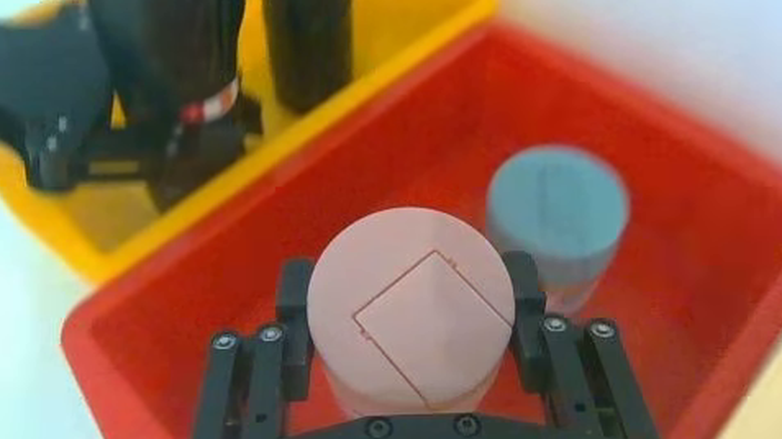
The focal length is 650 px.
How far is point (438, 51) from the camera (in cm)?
31.2
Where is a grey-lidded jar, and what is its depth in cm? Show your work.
Position in the image: (556, 208)
Endpoints: (494, 177), (611, 258)
Apparent span = √((611 - 494)² + (258 - 177)²) = 142 px
Real span ≈ 5.0 cm
Depth = focal length × real span / apparent span = 650 × 5.0 / 142 = 22.9 cm
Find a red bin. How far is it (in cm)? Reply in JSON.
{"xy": [707, 261], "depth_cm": 28.8}
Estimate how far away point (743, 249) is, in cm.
27.2
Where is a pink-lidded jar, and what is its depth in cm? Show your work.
Position in the image: (409, 318)
Endpoints: (307, 314), (513, 305)
Apparent span = √((513 - 307)² + (314 - 305)²) = 206 px
Real span ≈ 4.9 cm
Depth = focal length × real span / apparent span = 650 × 4.9 / 206 = 15.5 cm
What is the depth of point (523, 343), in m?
0.147
